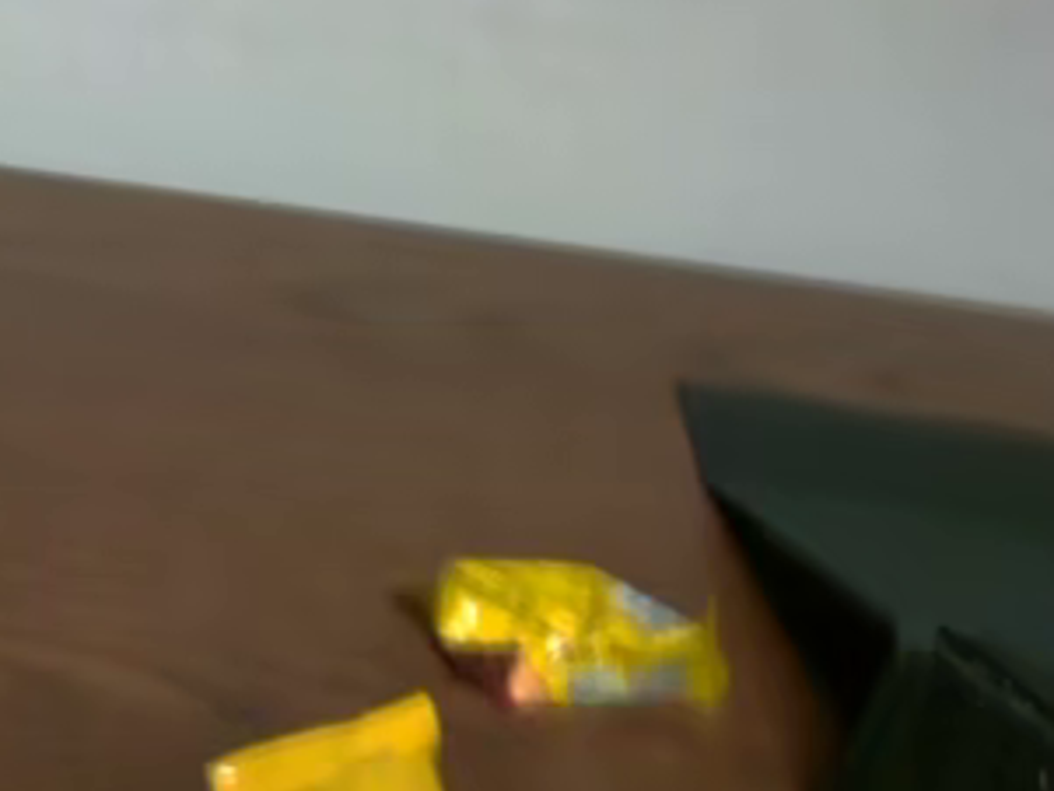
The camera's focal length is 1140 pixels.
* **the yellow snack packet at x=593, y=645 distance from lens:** 350 millimeters
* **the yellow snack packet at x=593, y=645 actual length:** 89 millimeters
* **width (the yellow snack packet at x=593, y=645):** 42 millimeters
